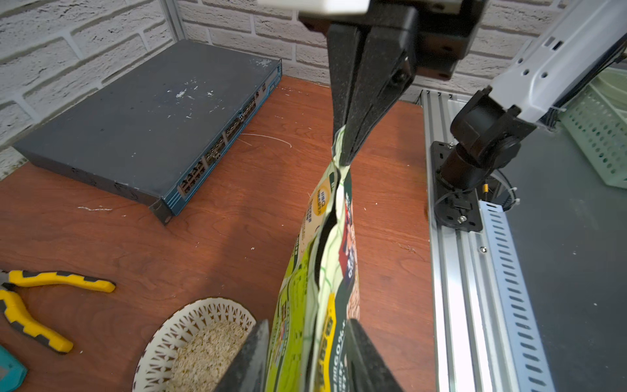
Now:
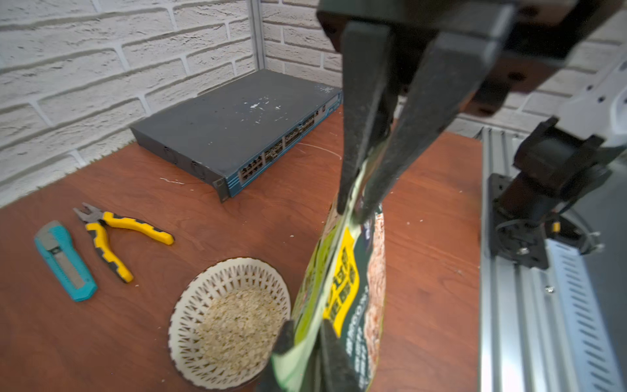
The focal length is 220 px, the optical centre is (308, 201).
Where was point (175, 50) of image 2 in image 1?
[51, 26]
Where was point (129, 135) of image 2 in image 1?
[16, 153]
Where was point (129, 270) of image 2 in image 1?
[65, 338]
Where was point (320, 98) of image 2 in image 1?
[257, 76]
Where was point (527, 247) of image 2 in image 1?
[465, 214]
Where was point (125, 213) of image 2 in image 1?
[39, 264]
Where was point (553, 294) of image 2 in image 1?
[486, 253]
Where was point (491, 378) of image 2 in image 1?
[445, 341]
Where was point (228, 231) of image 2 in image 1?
[180, 258]
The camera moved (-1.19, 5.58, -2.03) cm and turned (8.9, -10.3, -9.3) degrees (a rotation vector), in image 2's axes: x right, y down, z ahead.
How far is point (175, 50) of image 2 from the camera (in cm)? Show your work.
In image 1: (51, 26)
Lens distortion: small, but non-square pixels can throw off triangulation
Estimated depth ≈ 54.4 cm
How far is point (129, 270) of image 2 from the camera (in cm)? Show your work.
In image 1: (65, 338)
Lens distortion: small, but non-square pixels can throw off triangulation
Estimated depth ≈ 30.2 cm
